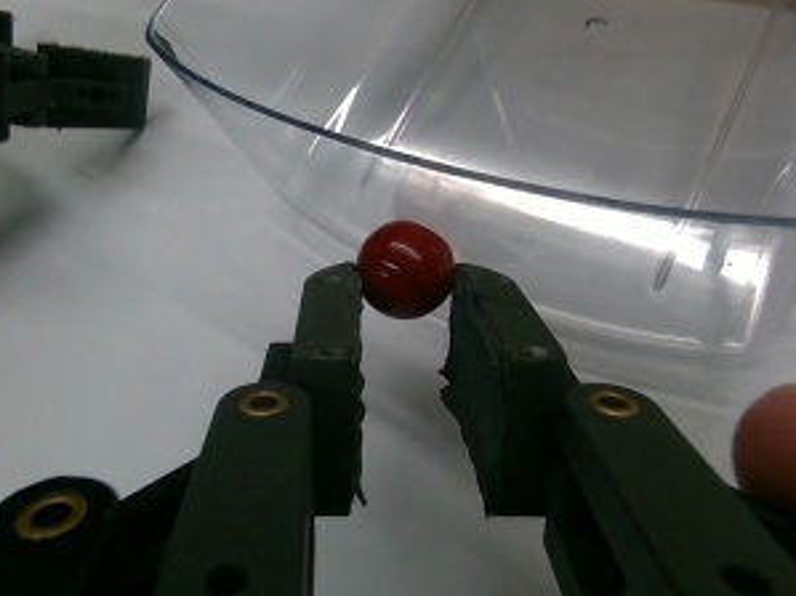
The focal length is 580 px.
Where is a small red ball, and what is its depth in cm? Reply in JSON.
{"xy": [403, 262], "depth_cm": 9.4}
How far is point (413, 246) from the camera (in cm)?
9.5
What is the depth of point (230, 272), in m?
0.159
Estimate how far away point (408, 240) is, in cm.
9.5
